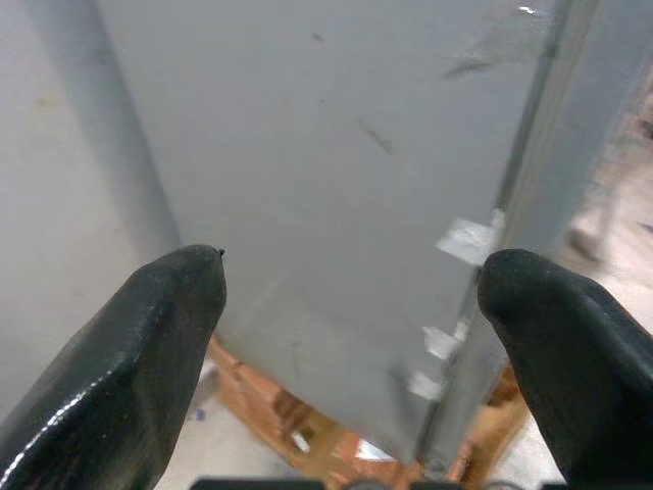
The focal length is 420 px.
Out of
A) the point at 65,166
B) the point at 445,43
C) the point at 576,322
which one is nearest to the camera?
the point at 576,322

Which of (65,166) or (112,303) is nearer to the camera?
(112,303)

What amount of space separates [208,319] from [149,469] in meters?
0.031

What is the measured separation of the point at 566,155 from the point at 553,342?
17.7 cm

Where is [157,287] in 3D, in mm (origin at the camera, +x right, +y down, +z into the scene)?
(-30, 7, 73)

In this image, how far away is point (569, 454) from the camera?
76mm

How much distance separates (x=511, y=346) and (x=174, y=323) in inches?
2.91

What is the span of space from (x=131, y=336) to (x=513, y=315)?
0.251ft

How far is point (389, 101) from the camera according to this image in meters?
0.267

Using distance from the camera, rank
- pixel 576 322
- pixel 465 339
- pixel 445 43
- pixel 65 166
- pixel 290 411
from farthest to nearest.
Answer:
pixel 290 411 → pixel 65 166 → pixel 465 339 → pixel 445 43 → pixel 576 322

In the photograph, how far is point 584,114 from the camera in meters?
0.204

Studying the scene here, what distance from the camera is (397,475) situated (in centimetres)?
64.5

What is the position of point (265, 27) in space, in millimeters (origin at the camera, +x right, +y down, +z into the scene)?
(-45, -156, 295)

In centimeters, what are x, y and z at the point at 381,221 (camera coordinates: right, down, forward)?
(4.1, -2.0, 33.3)

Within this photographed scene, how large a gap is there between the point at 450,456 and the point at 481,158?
0.395 metres

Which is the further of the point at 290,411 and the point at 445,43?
the point at 290,411

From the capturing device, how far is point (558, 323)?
76mm

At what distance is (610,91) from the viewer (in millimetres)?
193

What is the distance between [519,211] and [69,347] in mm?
249

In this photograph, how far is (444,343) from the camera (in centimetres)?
36.8

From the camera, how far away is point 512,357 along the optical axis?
0.097m

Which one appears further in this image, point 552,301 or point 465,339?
point 465,339

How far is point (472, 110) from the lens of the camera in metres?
0.236
